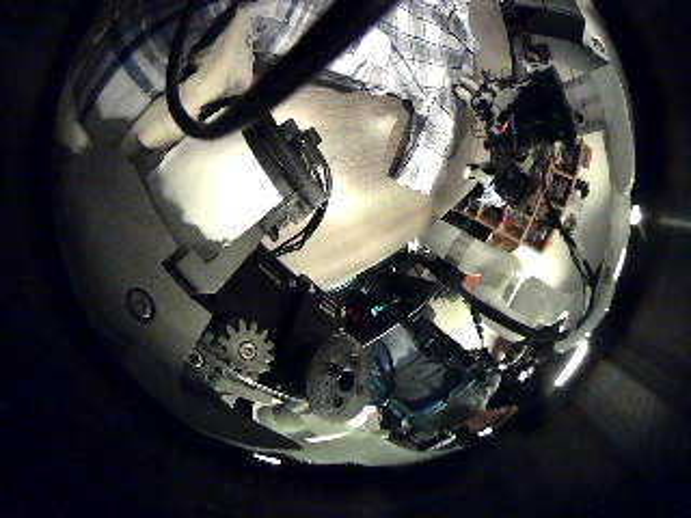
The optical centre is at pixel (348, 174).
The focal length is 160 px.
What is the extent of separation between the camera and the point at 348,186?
184mm

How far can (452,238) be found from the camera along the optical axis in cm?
37.0

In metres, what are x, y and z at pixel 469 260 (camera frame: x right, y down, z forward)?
(0.298, 0.209, 0.310)

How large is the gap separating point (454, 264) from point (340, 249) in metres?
0.347

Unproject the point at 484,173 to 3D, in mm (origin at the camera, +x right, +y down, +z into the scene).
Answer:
(240, -2, 233)

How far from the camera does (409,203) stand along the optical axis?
25.4cm

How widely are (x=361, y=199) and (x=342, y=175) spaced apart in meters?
0.045

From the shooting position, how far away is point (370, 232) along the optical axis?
22.8 centimetres

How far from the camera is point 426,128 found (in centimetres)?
21.8

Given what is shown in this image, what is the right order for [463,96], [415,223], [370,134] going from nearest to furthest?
[370,134]
[463,96]
[415,223]

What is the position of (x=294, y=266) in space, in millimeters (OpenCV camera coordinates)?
(-67, 114, 181)

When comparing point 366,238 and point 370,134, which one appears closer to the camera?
point 370,134

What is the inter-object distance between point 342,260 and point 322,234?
0.064m

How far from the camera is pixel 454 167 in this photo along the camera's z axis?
0.302 m

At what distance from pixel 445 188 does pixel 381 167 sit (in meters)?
0.201

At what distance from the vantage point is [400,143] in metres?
0.203

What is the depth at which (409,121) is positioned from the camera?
0.658 feet

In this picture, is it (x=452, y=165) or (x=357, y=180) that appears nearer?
(x=357, y=180)

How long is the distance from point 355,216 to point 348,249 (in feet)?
0.177

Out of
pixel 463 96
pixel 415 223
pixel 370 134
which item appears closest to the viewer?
pixel 370 134

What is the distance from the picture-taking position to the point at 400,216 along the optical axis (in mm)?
254

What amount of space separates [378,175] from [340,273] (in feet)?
0.526

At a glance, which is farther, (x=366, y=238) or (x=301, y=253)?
(x=366, y=238)
